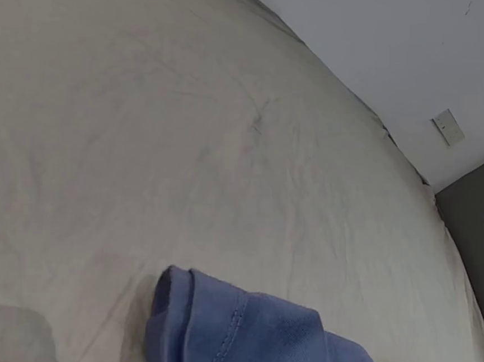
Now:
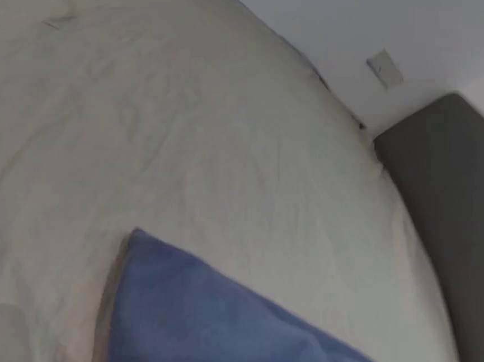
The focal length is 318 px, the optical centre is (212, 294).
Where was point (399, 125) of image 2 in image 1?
[458, 182]
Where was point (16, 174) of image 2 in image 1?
[294, 289]
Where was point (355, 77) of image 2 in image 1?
[420, 135]
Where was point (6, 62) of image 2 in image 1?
[249, 173]
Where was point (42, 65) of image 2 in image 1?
[269, 178]
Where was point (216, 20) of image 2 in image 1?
[321, 95]
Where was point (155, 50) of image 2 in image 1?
[312, 150]
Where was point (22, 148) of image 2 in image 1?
[290, 266]
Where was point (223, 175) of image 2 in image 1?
[373, 274]
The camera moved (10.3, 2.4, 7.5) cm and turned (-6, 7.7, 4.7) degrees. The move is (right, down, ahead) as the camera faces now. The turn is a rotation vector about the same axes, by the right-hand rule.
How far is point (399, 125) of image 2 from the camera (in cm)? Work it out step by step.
In image 1: (458, 182)
Lens distortion: too large to triangulate
Estimated depth ≈ 113.2 cm
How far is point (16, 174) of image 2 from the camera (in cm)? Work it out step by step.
In image 1: (294, 289)
Lens distortion: too large to triangulate
Estimated depth ≈ 10.9 cm
